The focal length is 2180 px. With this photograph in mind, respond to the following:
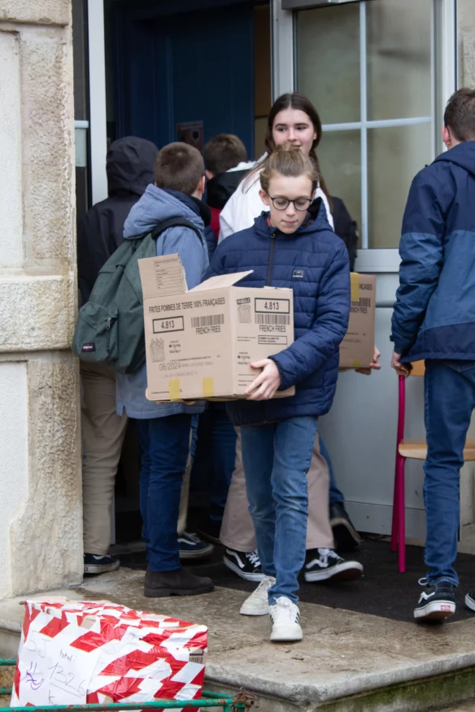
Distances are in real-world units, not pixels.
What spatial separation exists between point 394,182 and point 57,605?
4.55 metres

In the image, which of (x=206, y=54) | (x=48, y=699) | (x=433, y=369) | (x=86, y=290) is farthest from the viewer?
(x=206, y=54)

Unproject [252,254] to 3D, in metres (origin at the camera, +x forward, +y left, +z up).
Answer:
(7.44, -0.05, 0.35)

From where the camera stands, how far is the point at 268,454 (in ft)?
25.0

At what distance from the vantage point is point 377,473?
412 inches

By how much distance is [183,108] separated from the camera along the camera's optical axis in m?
12.9

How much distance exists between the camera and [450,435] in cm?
752

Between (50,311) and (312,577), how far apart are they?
1.49 m

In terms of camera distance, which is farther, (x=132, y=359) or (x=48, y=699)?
(x=132, y=359)

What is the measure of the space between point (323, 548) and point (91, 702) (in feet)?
8.80

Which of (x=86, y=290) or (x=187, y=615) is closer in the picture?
(x=187, y=615)

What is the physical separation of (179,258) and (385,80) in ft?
11.5

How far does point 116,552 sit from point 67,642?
3680 mm

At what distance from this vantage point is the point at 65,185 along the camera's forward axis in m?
8.48

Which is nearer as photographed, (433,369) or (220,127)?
(433,369)

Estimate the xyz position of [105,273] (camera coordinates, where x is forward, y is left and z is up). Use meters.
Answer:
(8.42, 0.51, 0.32)

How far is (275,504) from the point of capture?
768cm

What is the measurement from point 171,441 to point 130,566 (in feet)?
4.48

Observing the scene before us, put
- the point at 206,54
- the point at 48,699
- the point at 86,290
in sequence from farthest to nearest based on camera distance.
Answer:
the point at 206,54 → the point at 86,290 → the point at 48,699

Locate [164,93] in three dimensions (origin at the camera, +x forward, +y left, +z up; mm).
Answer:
(13026, 435, 1566)

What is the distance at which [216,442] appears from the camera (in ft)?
34.8

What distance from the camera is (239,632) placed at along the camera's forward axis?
7402 mm

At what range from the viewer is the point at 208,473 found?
1214cm
